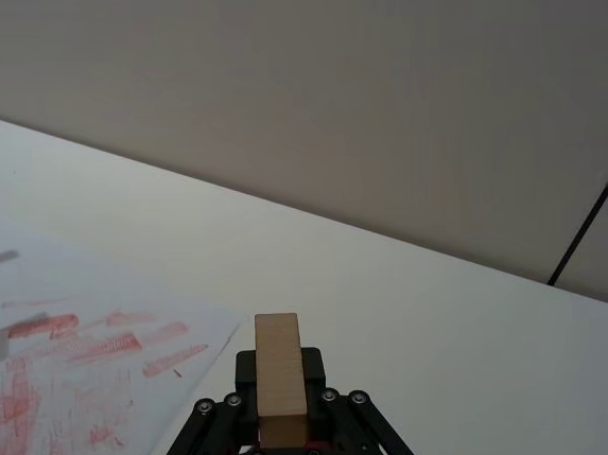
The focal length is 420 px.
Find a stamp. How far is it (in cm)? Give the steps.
Location: (279, 375)
Endpoints: (256, 382), (304, 379)
Size in the image = √((304 − 256)² + (382 − 379)²) = 48 px
Actual size ≈ 1.7 cm
Distance = focal length × actual size ÷ size in the image = 420 × 1.7 ÷ 48 = 14.9 cm
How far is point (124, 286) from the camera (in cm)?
30.1
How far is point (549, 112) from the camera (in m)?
0.304
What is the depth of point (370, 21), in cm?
32.2
